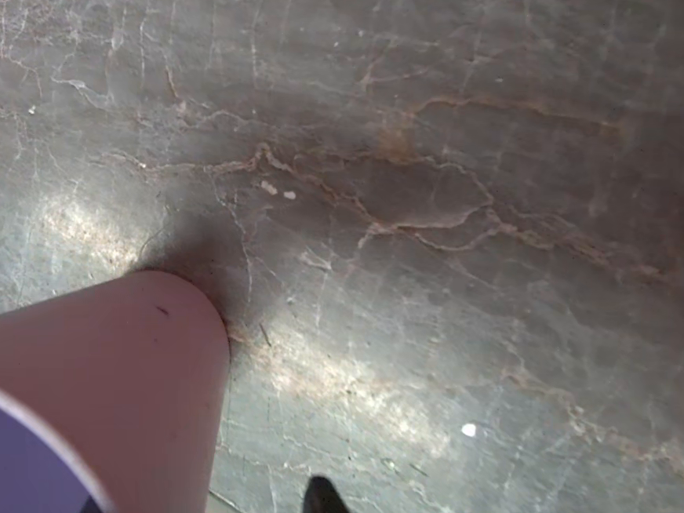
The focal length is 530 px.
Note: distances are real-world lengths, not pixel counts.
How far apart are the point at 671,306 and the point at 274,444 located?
142mm

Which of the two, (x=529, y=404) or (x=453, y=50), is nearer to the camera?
(x=453, y=50)

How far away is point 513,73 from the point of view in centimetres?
19.1

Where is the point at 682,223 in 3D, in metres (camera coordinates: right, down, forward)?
(0.103, -0.011, 0.201)

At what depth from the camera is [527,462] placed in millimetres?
217

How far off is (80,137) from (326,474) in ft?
0.520

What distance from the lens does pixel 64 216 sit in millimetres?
198

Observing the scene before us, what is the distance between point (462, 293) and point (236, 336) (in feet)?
0.275

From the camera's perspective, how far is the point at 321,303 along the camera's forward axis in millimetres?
206

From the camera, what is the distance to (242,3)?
18.4cm

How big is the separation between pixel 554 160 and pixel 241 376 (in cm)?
13.2

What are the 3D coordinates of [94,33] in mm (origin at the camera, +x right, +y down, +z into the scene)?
(-95, -81, 184)

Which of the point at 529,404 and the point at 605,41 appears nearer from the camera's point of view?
the point at 605,41

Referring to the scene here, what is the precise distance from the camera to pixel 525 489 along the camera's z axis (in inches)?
8.63

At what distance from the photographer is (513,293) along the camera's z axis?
20.5 cm

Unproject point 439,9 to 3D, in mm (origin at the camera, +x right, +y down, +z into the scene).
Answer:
(31, -78, 186)

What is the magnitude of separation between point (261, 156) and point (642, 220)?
0.125 m

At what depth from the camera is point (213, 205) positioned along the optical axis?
198 millimetres

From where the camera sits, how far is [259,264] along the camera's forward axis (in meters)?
0.202

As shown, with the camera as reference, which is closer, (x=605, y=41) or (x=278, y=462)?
(x=605, y=41)

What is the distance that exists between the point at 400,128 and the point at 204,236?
8.1cm
